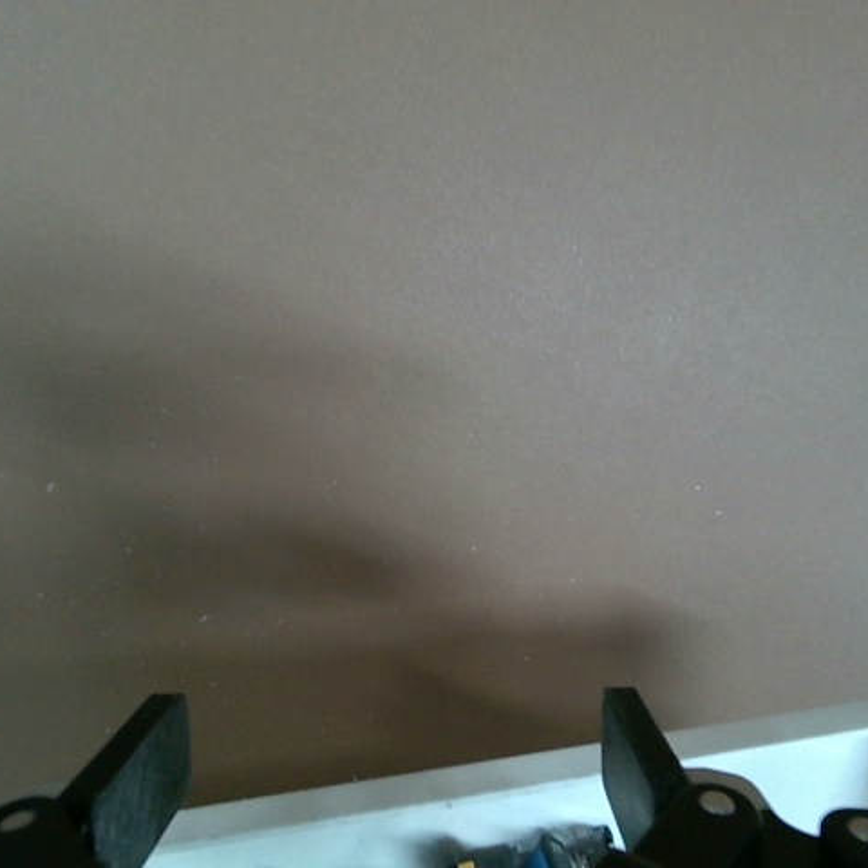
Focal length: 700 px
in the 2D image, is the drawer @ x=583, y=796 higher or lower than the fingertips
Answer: Lower
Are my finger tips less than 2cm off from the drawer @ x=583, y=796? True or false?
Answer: False
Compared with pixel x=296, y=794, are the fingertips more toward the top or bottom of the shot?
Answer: Top
